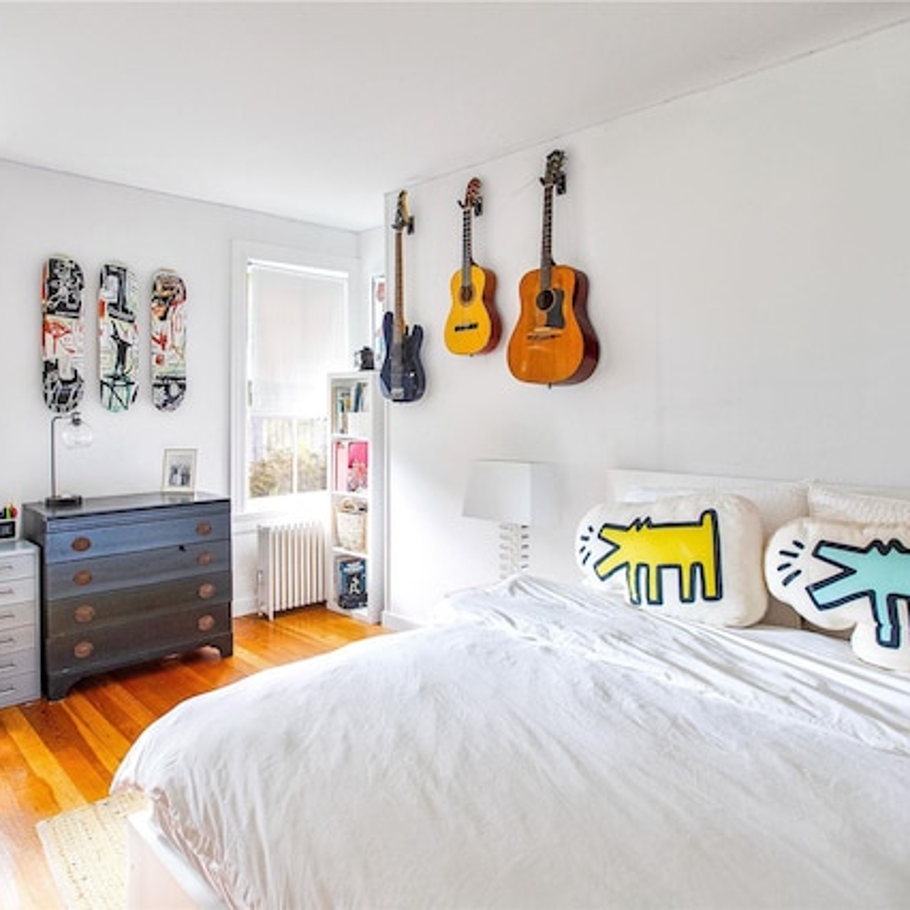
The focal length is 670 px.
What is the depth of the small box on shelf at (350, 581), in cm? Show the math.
Edge pixels: (352, 558), (352, 610)
True size: about 33.3 cm
Size in pixels = 610 - 558 = 52 px
Distance = focal length * true size / size in pixels = 670 * 33.3 / 52 = 429.1 cm
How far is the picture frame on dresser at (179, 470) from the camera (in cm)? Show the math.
Edge pixels: (179, 447), (179, 492)
True size: about 25.4 cm
Size in pixels = 492 - 447 = 45 px
Distance = focal length * true size / size in pixels = 670 * 25.4 / 45 = 378.2 cm
